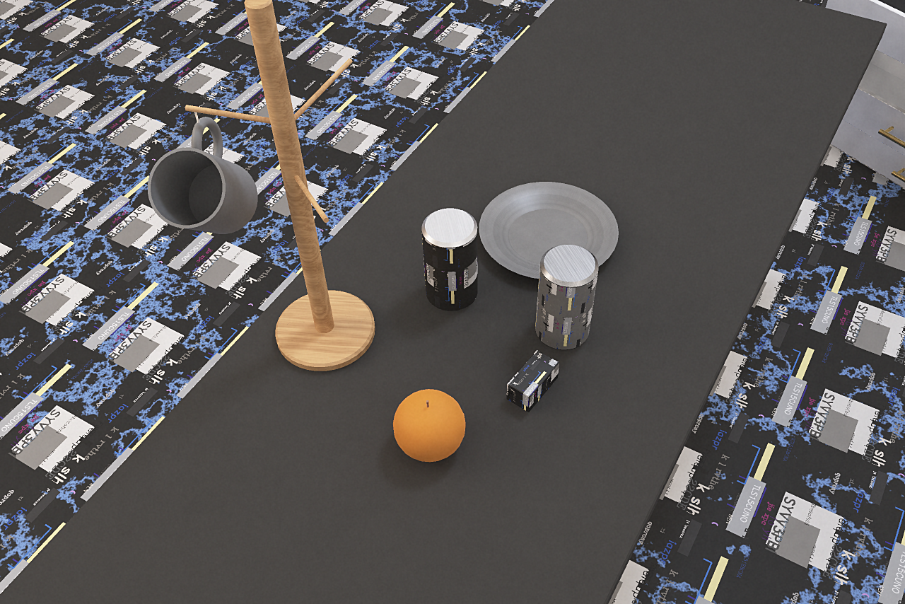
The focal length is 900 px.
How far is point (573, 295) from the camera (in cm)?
100.9
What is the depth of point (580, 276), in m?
1.003
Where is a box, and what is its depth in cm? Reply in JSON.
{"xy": [532, 380], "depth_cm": 102.2}
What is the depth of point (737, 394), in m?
1.844
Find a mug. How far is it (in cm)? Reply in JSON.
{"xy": [199, 187], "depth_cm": 95.8}
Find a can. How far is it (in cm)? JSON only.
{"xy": [450, 259], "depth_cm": 105.6}
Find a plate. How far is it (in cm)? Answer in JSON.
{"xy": [545, 225], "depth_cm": 122.4}
